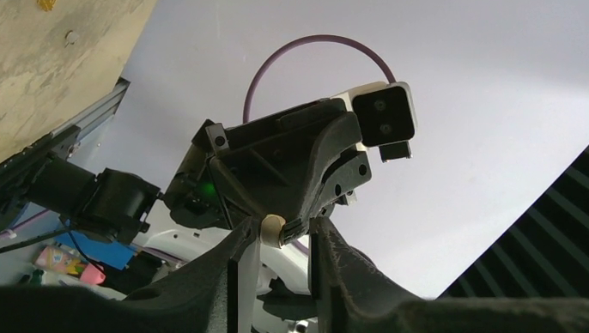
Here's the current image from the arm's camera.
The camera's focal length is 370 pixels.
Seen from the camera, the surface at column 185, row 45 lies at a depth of 69cm.
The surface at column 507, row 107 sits 77cm from the camera.
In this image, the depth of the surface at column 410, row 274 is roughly 95cm.
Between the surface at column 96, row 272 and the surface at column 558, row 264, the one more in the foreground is the surface at column 96, row 272.
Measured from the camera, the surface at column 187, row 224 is 36cm away.
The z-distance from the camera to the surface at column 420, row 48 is 71cm.
